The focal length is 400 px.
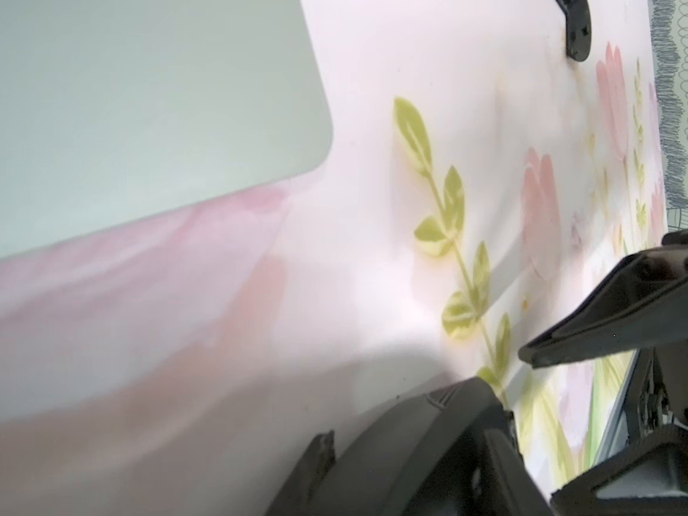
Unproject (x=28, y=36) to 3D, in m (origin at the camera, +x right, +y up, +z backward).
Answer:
(-0.043, 0.029, -0.060)

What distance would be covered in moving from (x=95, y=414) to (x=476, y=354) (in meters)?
0.123

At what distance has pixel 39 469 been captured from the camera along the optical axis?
0.070 metres

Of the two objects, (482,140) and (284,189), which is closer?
(284,189)

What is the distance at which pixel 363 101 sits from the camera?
0.371 feet

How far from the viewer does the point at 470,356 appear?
15.1cm

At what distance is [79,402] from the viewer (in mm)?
73

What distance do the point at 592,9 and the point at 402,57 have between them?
0.852 ft

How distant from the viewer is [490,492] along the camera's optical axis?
8.3 cm

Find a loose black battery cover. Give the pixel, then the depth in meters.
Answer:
(570, 14), 0.227 meters

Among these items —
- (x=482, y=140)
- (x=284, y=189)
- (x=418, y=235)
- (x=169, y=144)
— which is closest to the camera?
(x=169, y=144)

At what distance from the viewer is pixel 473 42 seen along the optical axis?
0.153 meters

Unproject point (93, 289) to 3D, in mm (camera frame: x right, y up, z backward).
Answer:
(-40, -5, -74)

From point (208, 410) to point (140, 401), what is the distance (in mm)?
13

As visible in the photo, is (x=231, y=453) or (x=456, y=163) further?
(x=456, y=163)

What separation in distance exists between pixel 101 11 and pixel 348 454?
87 millimetres

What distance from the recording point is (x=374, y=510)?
7.2 cm

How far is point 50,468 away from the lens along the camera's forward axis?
0.071 metres
